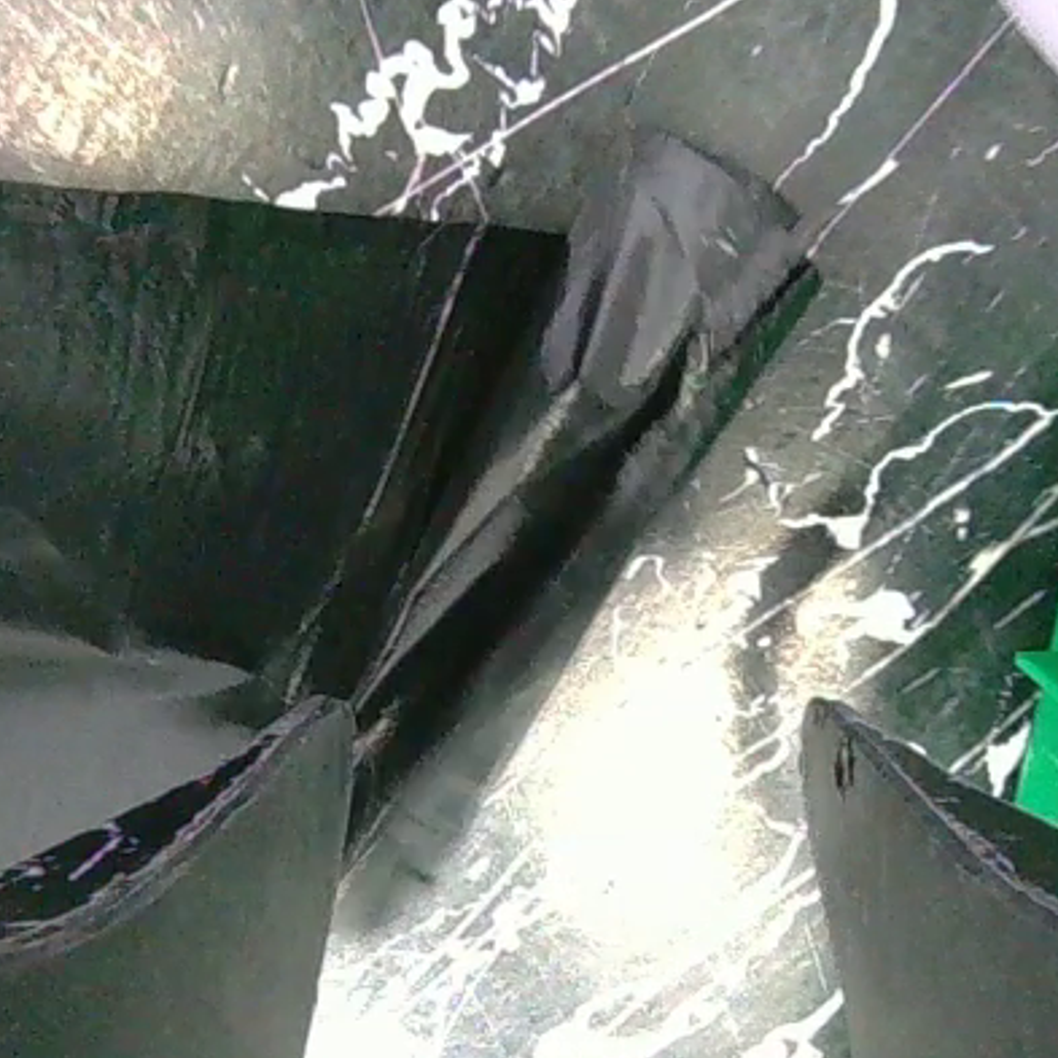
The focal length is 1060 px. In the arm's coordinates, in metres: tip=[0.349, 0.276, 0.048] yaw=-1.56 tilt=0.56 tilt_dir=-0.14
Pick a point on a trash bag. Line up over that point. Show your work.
Trash bag: pixel (125, 494)
Where the gripper would land: (562, 639)
Gap right in the picture ≈ -0.069 m
Gap up in the picture ≈ 0.029 m
Picture right, in the arm's axes = (cos(yaw), sin(yaw)) = (cos(-1.56), sin(-1.56)) = (0.011, -1.000)
Picture up, in the arm's axes = (-sin(yaw), cos(yaw)) = (1.000, 0.011)
Move = gap right × picture right + gap up × picture up = -0.069 × (0.011, -1.000) + 0.029 × (1.000, 0.011) = (0.028, 0.069) m
New position = tip + move = (0.349, 0.276) + (0.028, 0.069) = (0.377, 0.345) m
Distance to move = √(0.028² + 0.069²) = 0.074 m
Lined up already (within 0.02 m)? 0.074 ≥ 0.02, so no
